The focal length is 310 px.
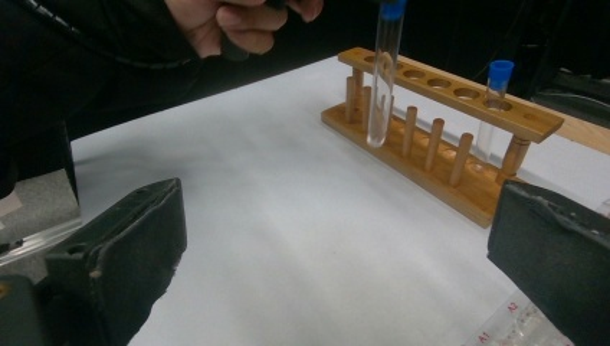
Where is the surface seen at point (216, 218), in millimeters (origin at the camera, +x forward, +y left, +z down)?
(308, 86, 44)

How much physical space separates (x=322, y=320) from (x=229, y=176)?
19.3 cm

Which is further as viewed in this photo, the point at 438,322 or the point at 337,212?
the point at 337,212

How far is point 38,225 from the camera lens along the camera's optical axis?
4.072 ft

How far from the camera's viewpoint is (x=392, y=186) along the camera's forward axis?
325 millimetres

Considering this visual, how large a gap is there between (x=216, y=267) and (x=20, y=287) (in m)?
0.223

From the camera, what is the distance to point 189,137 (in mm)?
423

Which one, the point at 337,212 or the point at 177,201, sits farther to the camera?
the point at 337,212

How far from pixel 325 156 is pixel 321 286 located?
0.167 meters

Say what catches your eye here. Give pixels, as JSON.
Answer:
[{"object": "clear plastic rack", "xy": [520, 326]}]

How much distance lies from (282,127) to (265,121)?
3.2 cm

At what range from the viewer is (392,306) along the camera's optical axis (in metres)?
0.228

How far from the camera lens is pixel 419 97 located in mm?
460

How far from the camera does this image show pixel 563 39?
1416mm

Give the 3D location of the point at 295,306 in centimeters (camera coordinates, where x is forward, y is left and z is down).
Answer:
(23.4, 0.6, 10.0)

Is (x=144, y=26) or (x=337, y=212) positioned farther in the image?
(x=337, y=212)

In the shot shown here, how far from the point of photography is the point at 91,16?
235 mm

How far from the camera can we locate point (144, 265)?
0.071 metres
